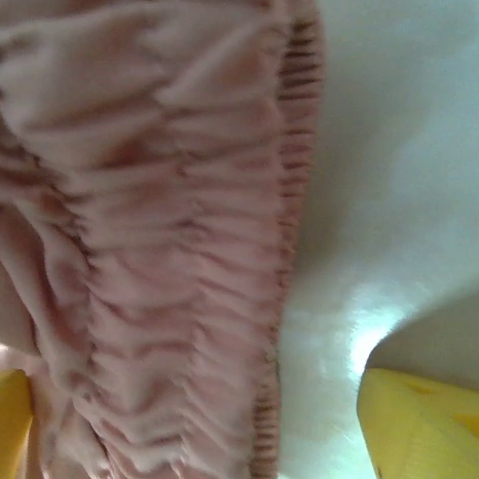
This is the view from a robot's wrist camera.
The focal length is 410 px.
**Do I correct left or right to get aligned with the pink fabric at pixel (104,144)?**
My answer: left.

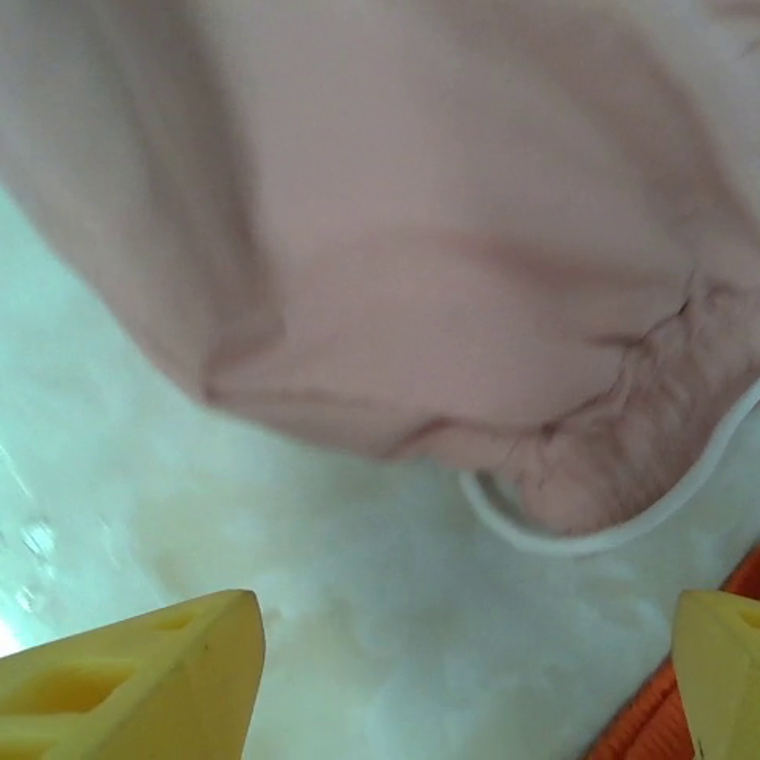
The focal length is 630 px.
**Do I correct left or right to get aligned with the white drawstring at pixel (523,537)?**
My answer: right.

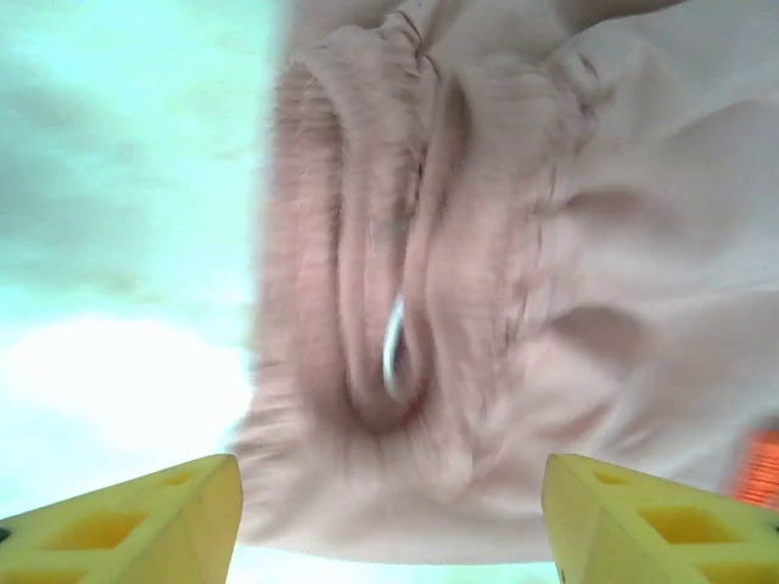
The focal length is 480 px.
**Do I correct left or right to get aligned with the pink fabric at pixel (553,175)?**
My answer: right.

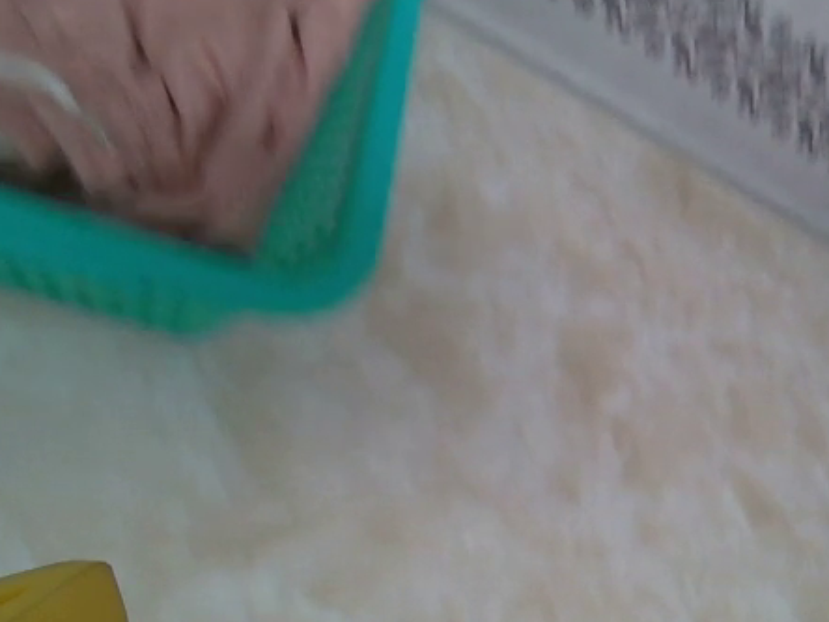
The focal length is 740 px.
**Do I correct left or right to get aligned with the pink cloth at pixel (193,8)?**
My answer: left.

